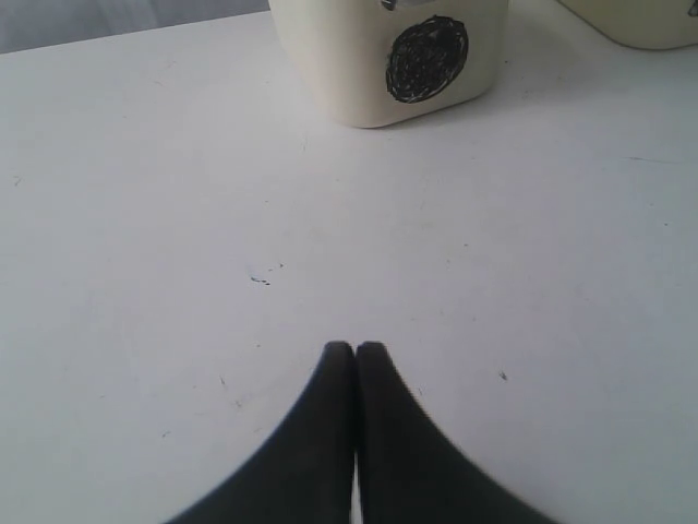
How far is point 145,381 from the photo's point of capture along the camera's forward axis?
26.7cm

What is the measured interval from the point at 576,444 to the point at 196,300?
20.4 centimetres

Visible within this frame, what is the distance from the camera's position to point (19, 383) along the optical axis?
10.84 inches

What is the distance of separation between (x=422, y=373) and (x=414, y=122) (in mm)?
235

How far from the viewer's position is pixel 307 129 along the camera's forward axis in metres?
0.437

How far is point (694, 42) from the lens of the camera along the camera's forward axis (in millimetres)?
455

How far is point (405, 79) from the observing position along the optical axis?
389 mm

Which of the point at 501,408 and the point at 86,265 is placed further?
the point at 86,265

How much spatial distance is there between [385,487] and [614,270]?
0.264 metres

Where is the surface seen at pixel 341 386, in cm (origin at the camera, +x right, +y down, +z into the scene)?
(-0.1, 2.6, 9.4)

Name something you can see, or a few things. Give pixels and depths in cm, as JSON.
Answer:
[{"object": "circle bin", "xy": [425, 56], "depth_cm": 38.1}]

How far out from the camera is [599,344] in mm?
256

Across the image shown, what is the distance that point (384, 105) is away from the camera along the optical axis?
0.402 m

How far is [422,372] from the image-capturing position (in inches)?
10.00

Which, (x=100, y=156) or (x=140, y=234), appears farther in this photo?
(x=100, y=156)

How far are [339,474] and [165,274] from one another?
278mm

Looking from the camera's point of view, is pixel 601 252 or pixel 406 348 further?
pixel 601 252

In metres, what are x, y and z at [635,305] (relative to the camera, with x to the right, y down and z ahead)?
(0.144, 0.034, 0.271)
